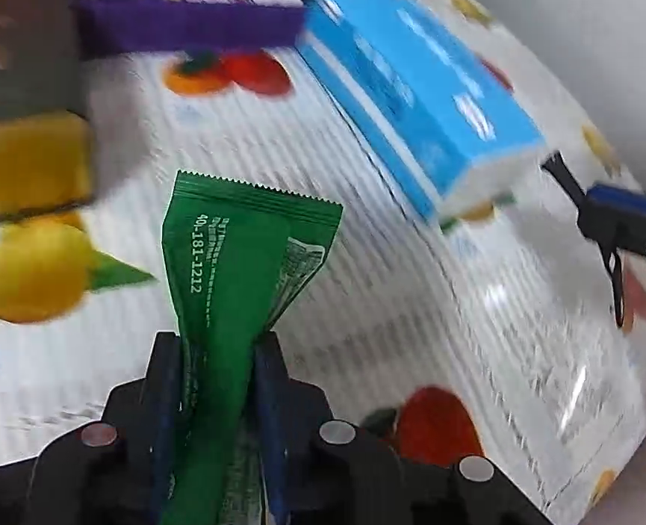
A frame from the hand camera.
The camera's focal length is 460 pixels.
- Tell me the distance from the viewpoint to the green wet-wipe packet located at <234, 309>. Round it. Spell it out.
- five inches
- Could you check which is nearer to the camera, pixel <560, 13> or pixel <392, 381>?
- pixel <392, 381>
- Could you check which is nearer to the camera, pixel <10, 260> or pixel <134, 209>?
- pixel <10, 260>
- Give me the direct distance from pixel <596, 189> to the green wet-wipe packet located at <234, 309>. Round it. Spell it out.
- seven inches
- Any idea how far pixel <324, 333> is from pixel <10, 260>? Round it. Spell it out.
- six inches
- What's the distance to pixel <290, 479> from the camera position? Round it. Spell it out.
- three inches
- How far does the camera sit from pixel <324, 333>? Round it. Spell it out.
- eight inches
